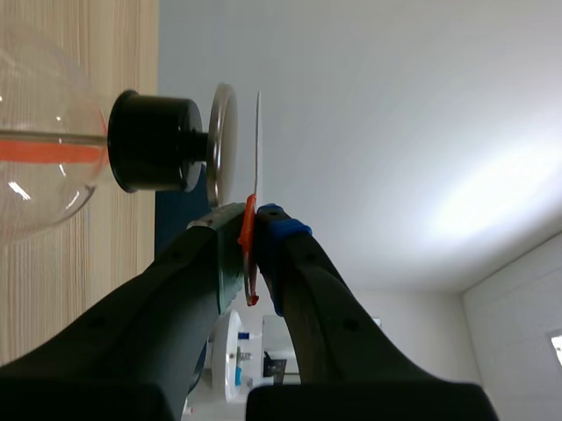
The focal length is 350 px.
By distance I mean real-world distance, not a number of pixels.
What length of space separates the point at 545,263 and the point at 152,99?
2491 millimetres

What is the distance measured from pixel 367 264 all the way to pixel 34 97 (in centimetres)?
232.1

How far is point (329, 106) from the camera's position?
3.863ft

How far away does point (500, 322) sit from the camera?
2.367 meters

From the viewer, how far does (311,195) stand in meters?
1.664

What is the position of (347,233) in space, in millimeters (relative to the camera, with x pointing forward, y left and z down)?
(2013, -357, 147)

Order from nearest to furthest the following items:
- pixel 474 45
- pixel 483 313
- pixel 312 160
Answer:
pixel 474 45 → pixel 312 160 → pixel 483 313

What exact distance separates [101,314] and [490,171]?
168.9cm

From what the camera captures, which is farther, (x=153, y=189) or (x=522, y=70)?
(x=522, y=70)

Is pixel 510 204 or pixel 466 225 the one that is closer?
pixel 510 204

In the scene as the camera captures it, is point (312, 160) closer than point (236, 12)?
No

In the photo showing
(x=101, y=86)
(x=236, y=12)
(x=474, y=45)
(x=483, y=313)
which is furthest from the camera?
(x=483, y=313)

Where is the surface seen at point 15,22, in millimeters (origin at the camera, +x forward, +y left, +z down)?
(222, 177, -122)

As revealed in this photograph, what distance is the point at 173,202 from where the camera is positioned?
1.882 ft

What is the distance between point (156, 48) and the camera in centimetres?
49.3

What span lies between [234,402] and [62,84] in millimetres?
2393

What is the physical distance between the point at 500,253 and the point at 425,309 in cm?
84.0

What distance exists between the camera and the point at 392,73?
1060mm

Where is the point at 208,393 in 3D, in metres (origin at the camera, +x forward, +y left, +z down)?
(2.250, 0.512, 1.223)

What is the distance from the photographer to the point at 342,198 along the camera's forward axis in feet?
5.521

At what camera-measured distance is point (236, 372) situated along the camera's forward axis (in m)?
2.406

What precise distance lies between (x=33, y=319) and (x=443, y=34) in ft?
3.606

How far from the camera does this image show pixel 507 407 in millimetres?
2250
